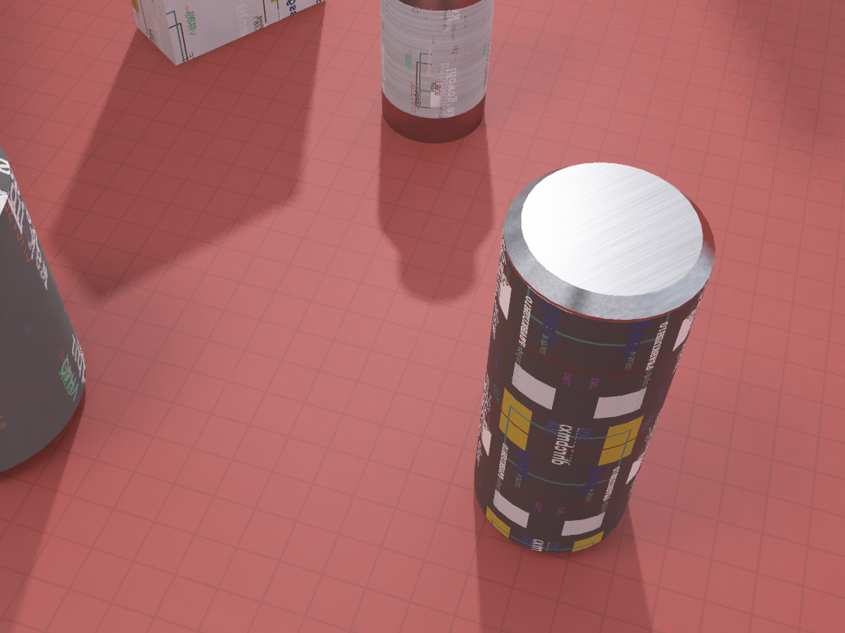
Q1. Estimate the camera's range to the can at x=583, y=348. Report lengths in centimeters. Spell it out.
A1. twenty-six centimetres

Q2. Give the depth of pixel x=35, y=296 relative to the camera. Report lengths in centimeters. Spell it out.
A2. thirty-three centimetres

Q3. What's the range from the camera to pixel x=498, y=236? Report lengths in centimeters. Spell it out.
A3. forty-four centimetres

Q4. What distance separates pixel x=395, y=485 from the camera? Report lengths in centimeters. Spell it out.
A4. thirty-seven centimetres

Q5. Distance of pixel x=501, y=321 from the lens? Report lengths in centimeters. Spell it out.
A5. twenty-eight centimetres

